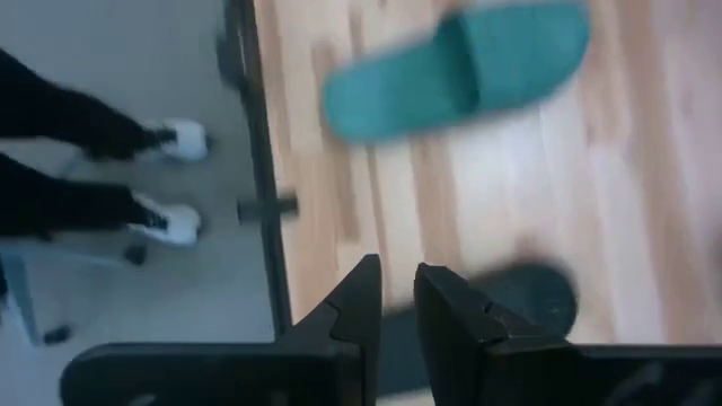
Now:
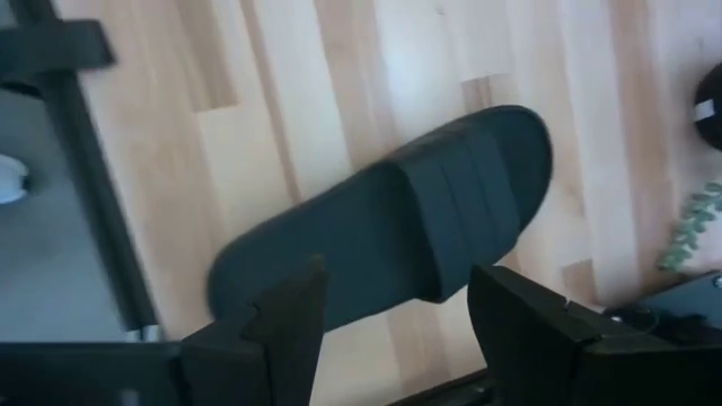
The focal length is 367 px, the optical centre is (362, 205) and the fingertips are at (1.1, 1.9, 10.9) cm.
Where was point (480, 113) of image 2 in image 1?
[519, 266]
